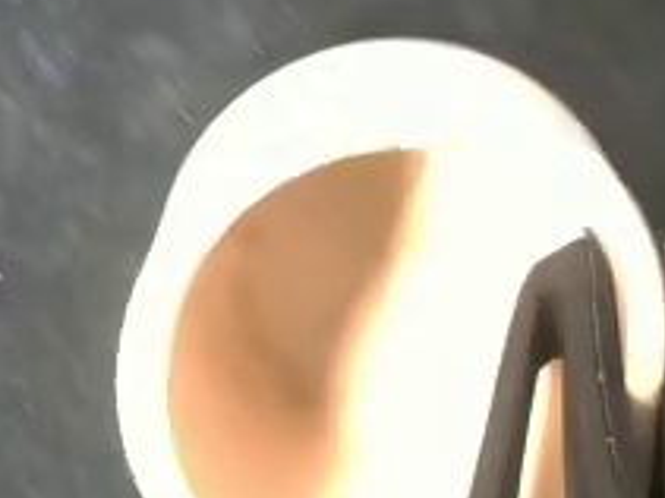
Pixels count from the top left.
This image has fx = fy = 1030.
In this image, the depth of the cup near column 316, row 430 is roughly 13.2 centimeters.
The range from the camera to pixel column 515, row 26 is 11.8 centimeters.
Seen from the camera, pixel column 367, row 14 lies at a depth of 12.1 centimeters.
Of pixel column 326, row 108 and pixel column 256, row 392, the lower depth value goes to pixel column 326, row 108.
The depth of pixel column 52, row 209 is 13.7 centimeters.
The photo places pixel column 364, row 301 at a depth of 13.0 centimeters.
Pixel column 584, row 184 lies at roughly 9.8 centimeters from the camera.
